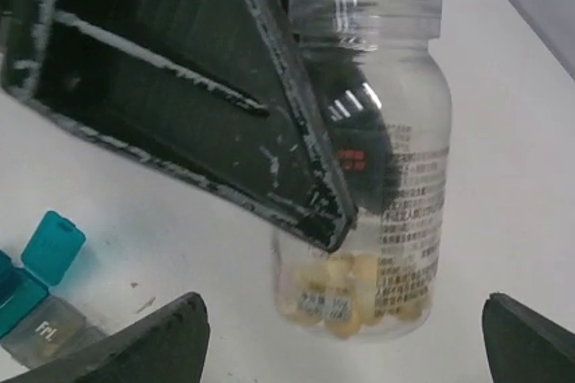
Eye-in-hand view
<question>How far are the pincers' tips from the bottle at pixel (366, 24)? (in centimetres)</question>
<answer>7.4 cm</answer>
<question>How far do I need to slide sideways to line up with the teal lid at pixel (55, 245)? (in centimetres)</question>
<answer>Left by 17.0 cm</answer>
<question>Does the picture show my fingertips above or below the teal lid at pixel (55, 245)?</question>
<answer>Below</answer>
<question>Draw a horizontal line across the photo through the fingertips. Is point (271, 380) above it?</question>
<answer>No</answer>
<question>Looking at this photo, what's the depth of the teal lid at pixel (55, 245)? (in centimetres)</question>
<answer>30.1 cm</answer>
